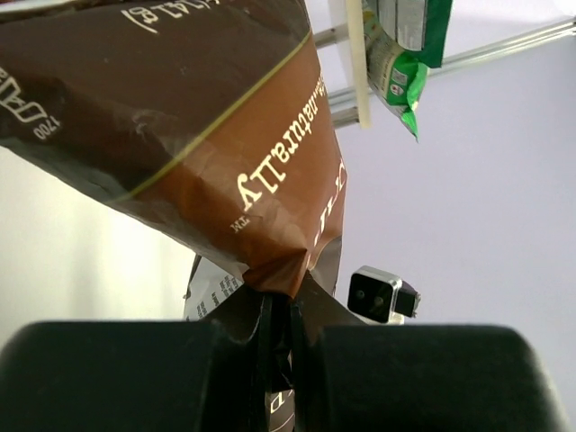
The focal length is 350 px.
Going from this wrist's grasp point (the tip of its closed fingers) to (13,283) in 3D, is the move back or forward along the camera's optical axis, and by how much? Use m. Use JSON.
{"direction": "forward", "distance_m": 0.148}

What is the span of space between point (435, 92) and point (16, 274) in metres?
0.946

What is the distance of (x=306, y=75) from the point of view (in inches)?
4.27

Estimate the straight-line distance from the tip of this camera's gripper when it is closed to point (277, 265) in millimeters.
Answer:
55

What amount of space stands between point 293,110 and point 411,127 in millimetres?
416

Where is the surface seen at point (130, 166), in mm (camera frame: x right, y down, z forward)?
(-33, -11, 72)

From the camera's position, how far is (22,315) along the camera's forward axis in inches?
11.69

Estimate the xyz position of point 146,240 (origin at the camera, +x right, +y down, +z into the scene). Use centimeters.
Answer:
(-20.4, 3.1, 49.8)

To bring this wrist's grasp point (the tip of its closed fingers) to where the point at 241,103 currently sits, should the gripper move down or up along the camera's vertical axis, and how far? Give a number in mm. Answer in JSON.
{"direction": "up", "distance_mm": 49}

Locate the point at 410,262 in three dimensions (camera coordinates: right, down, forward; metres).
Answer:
(0.283, 0.100, 0.815)

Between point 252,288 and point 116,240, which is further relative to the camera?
point 116,240

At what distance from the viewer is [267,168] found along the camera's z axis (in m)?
0.094

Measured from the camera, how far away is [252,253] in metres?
0.090

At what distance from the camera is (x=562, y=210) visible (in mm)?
768

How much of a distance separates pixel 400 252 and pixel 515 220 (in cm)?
26.3

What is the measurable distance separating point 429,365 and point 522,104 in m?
1.028

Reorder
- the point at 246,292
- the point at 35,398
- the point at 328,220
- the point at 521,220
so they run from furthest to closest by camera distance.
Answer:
the point at 521,220 > the point at 328,220 > the point at 246,292 > the point at 35,398

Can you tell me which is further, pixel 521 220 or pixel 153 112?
pixel 521 220

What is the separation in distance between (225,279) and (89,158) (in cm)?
7.7

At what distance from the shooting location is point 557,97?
83.1 centimetres

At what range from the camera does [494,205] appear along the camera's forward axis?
80.4 centimetres

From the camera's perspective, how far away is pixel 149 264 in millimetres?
492

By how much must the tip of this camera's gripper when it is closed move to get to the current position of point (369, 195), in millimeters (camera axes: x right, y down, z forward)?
(203, -78, 731)

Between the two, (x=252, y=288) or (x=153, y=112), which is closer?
(x=153, y=112)

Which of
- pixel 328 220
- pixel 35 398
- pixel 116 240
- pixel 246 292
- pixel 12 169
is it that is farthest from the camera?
pixel 116 240

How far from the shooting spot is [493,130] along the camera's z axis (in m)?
0.848
